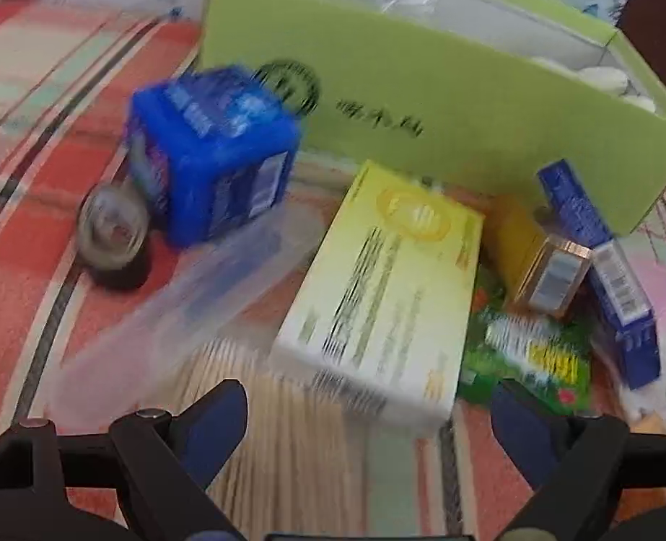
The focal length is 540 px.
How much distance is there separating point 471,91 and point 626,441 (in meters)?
0.200

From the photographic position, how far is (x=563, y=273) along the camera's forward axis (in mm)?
200

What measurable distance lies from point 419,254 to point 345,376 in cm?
7.2

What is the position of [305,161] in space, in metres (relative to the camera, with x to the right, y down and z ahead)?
(-0.015, -0.057, 0.278)

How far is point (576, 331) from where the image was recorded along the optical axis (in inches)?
8.63

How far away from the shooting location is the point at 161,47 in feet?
1.070

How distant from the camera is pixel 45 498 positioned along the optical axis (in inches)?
2.61

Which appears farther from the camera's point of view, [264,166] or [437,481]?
[264,166]

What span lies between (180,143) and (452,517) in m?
0.167

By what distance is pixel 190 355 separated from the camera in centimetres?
19.1

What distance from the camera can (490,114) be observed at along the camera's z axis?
25.5 cm

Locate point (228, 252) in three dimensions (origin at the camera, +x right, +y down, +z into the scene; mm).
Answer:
(-44, -8, 222)

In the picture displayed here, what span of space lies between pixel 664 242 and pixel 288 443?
0.984ft

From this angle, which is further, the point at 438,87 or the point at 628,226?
the point at 628,226

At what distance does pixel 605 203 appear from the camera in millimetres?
289

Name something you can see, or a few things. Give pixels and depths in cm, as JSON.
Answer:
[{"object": "toothpicks", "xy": [275, 441], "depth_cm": 17.6}]

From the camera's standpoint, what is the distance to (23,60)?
0.284 metres

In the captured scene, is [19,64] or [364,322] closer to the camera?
[364,322]
